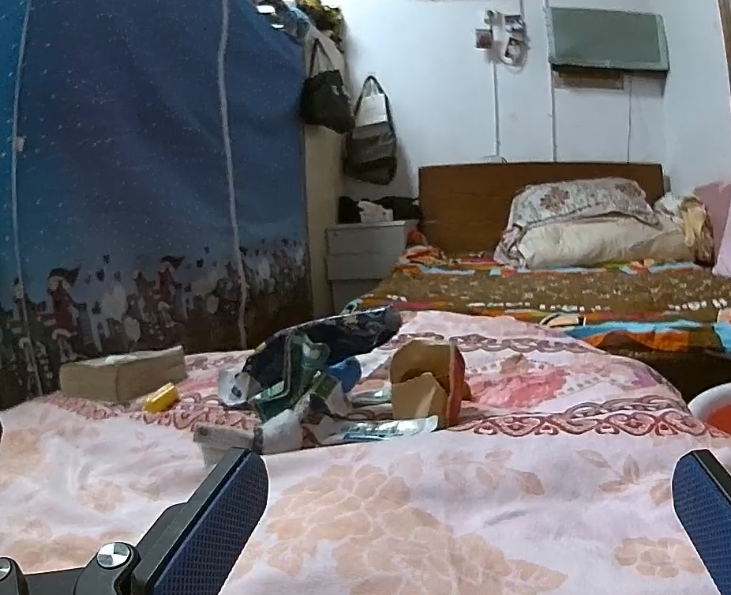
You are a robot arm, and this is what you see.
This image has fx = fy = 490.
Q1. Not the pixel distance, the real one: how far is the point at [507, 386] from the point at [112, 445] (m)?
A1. 0.29 m.

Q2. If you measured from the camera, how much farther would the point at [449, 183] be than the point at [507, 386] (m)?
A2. 2.36 m.

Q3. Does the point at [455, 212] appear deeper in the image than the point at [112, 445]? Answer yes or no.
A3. Yes.

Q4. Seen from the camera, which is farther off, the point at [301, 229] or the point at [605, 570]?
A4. The point at [301, 229].

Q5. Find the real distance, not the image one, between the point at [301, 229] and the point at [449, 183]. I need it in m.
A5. 1.03 m.

